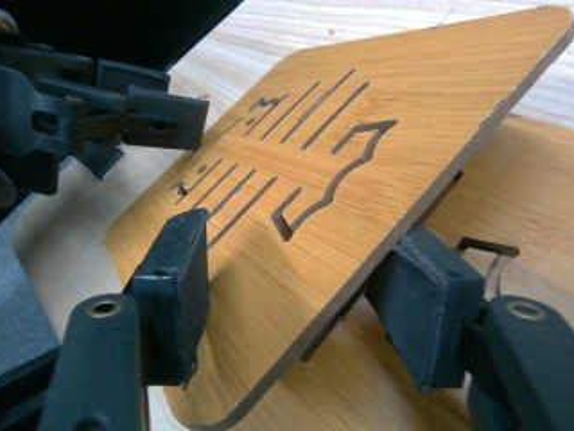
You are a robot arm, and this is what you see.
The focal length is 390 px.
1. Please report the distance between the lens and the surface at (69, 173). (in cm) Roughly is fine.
~24 centimetres.
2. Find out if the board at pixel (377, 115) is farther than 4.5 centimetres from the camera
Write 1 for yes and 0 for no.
1
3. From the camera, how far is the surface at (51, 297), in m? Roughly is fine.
~0.18 metres.
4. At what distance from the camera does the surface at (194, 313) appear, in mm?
~77 millimetres.
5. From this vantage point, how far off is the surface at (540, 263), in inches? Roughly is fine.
~4 inches.
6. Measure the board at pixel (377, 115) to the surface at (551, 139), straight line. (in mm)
~66 millimetres.
